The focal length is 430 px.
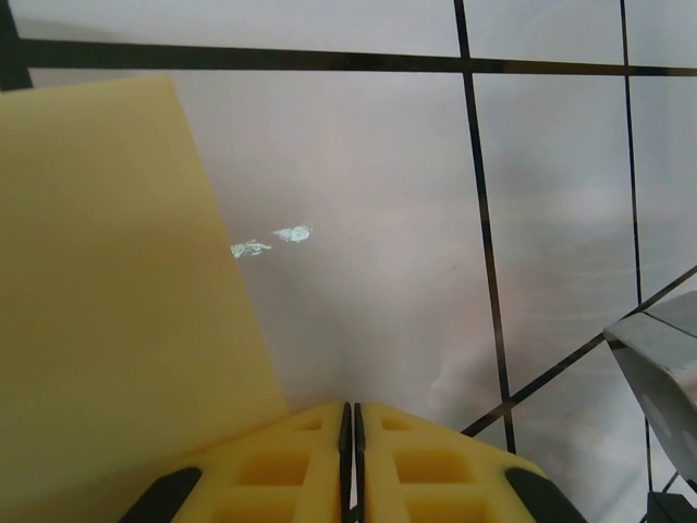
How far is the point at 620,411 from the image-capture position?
17.9 cm

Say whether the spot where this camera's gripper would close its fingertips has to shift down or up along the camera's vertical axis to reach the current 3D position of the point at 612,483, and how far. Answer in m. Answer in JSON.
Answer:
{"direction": "down", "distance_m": 0.057}

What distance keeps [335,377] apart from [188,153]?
5.4 centimetres

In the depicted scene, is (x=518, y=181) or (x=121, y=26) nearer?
(x=121, y=26)

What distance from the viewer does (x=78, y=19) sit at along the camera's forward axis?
2.54 inches

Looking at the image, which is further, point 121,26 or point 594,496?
point 594,496

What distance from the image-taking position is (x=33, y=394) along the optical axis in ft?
0.205

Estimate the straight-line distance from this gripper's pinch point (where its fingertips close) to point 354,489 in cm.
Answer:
1.7

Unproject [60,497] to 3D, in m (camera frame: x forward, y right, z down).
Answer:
(0.065, -0.044, 0.036)

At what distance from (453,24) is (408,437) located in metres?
0.101

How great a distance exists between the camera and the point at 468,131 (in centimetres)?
11.7

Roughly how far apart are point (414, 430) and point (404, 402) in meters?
0.032

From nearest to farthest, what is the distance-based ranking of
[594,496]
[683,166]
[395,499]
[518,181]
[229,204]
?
1. [395,499]
2. [229,204]
3. [518,181]
4. [594,496]
5. [683,166]

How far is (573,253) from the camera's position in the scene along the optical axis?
15.2 cm

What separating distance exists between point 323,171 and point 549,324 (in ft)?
0.324

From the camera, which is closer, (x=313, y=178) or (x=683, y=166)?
(x=313, y=178)

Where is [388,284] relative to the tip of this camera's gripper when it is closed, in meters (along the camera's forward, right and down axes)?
(0.008, 0.008, -0.029)

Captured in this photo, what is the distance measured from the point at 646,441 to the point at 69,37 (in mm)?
251

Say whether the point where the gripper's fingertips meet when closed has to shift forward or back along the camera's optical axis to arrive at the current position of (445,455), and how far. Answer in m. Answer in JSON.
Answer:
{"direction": "back", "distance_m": 0.024}

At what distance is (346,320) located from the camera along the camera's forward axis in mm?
96

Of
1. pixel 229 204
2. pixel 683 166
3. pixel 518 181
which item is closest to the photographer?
pixel 229 204

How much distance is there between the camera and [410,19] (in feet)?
0.337

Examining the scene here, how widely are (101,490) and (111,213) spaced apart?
0.146 ft

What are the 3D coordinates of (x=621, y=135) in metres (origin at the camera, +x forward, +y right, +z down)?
(0.170, 0.109, -0.051)

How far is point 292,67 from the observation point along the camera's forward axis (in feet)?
0.280

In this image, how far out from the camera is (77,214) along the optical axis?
6.5 cm

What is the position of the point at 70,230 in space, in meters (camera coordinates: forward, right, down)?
(0.064, -0.042, -0.005)
